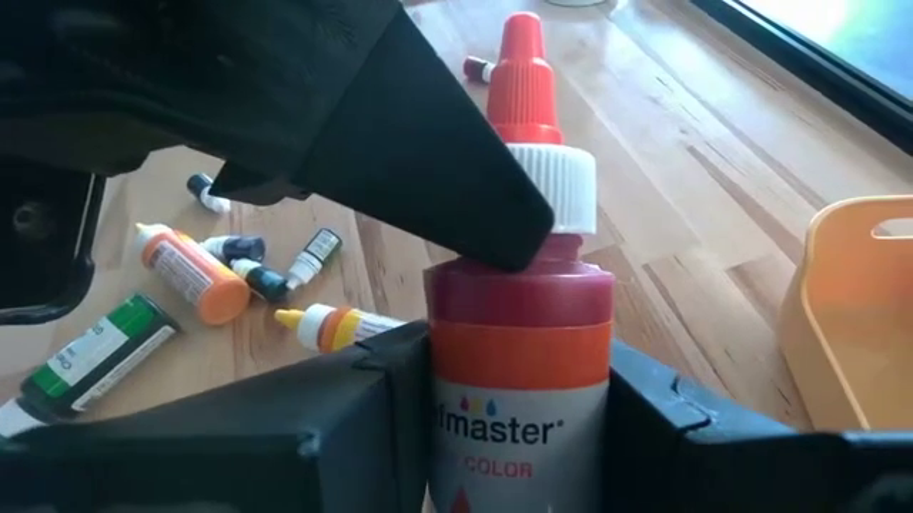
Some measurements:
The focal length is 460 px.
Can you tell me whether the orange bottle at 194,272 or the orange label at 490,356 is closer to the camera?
The orange label
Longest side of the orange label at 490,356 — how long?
3 centimetres
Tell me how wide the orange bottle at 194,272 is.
3 centimetres
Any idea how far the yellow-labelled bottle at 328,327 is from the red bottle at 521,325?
22 centimetres
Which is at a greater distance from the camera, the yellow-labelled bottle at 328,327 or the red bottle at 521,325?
The yellow-labelled bottle
